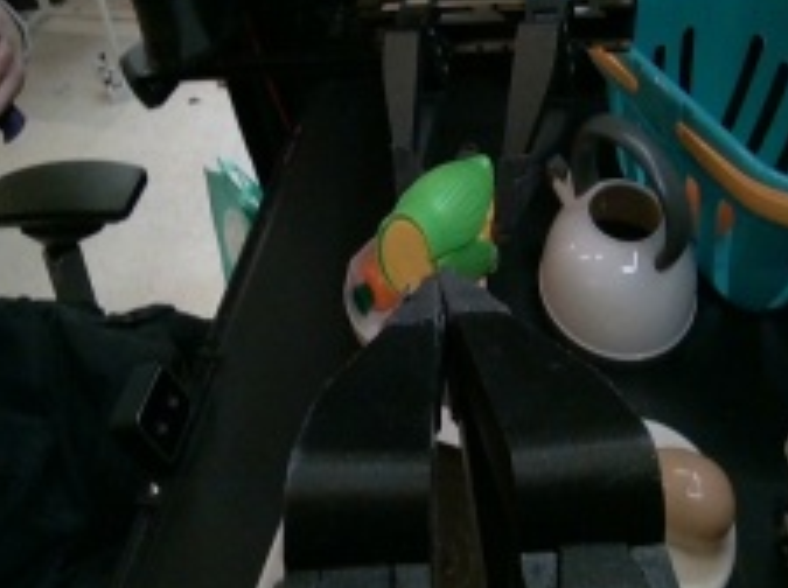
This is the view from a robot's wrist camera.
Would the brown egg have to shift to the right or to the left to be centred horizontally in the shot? Left
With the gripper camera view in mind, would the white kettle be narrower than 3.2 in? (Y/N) N
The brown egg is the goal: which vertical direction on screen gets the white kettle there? Down
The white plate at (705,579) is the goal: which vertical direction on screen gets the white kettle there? Down
